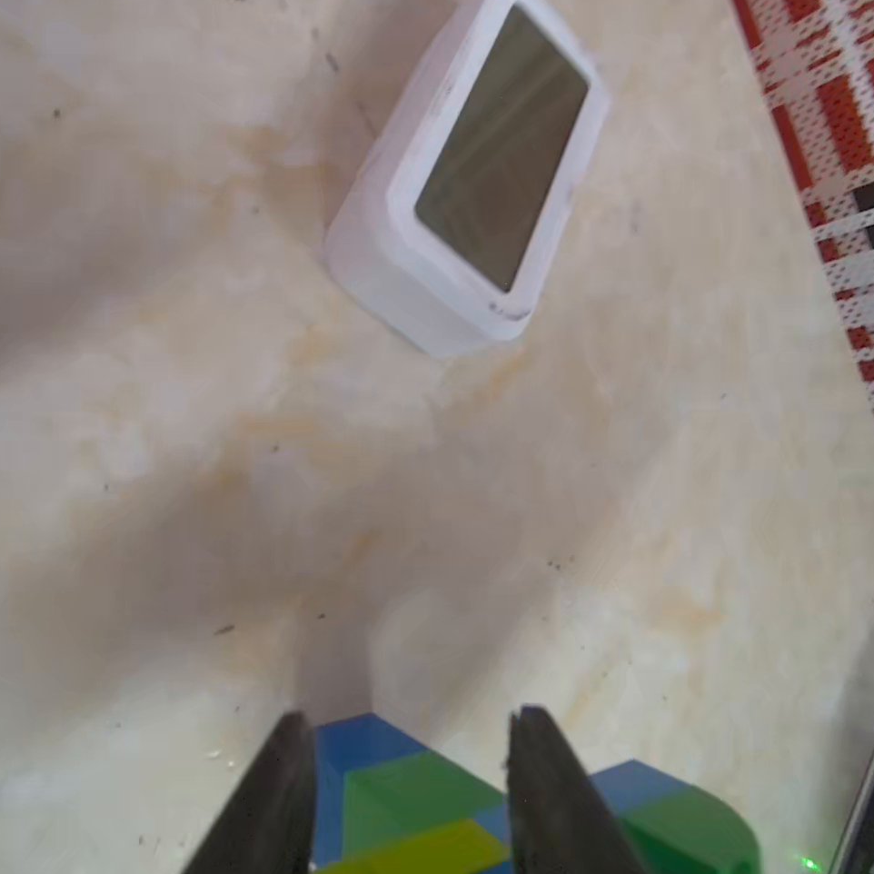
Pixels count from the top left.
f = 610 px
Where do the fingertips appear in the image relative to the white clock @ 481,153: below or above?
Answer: below
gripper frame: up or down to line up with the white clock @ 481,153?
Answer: up
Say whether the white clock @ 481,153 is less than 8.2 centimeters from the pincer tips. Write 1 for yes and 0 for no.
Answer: 0
